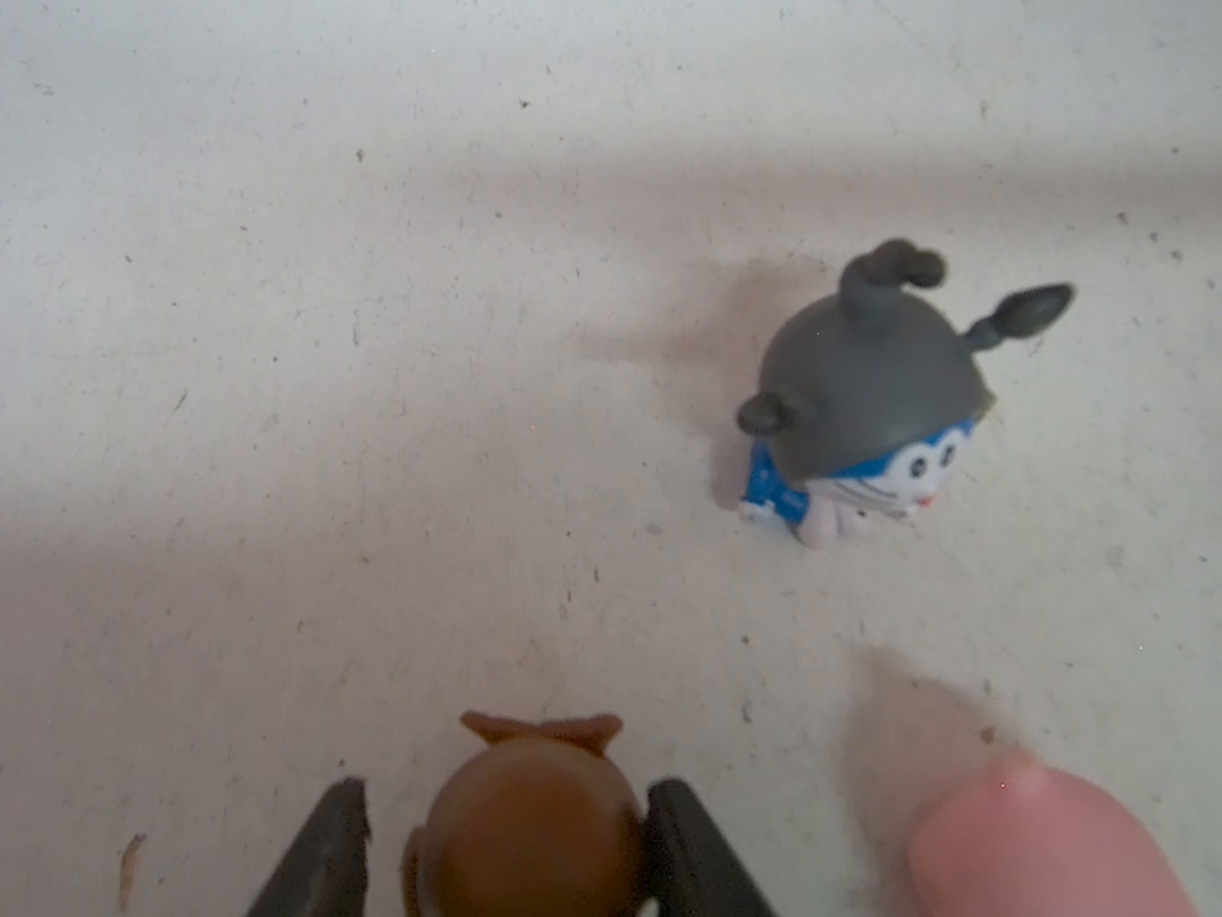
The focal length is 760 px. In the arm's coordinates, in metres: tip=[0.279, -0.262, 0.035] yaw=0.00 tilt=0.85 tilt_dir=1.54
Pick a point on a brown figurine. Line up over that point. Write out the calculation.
Brown figurine: at (525, 867)
Where the gripper would land: (503, 825)
Gap right in the picture ≈ 0.002 m
Gap up in the picture ≈ -0.002 m
Picture right, in the arm's axes = (cos(yaw), sin(yaw)) = (cos(0.00), sin(0.00)) = (1.000, 0.000)
Picture up, in the arm's axes = (-sin(yaw), cos(yaw)) = (0.000, 1.000)
Move = gap right × picture right + gap up × picture up = 0.002 × (1.000, 0.000) + (-0.002) × (0.000, 1.000) = (0.002, -0.002) m
Target = tip + move = (0.279, -0.262) + (0.002, -0.002) = (0.281, -0.264) m
Distance to move = √(0.002² + (-0.002)²) = 0.003 m
Lined up before the move (within 0.02 m)? 0.003 < 0.02, so yes
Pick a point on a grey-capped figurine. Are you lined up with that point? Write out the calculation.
Grey-capped figurine: at (864, 398)
Where the gripper would land: (503, 825)
Gap right in the picture ≈ 0.046 m
Gap up in the picture ≈ 0.047 m
Picture right, in the arm's axes = (cos(yaw), sin(yaw)) = (cos(0.00), sin(0.00)) = (1.000, 0.000)
Picture up, in the arm's axes = (-sin(yaw), cos(yaw)) = (0.000, 1.000)
Move = gap right × picture right + gap up × picture up = 0.046 × (1.000, 0.000) + 0.047 × (0.000, 1.000) = (0.046, 0.047) m
Target = tip + move = (0.279, -0.262) + (0.046, 0.047) = (0.325, -0.215) m
Distance to move = √(0.046² + 0.047²) = 0.066 m
Lined up (within 0.02 m)? 0.066 ≥ 0.02, so no
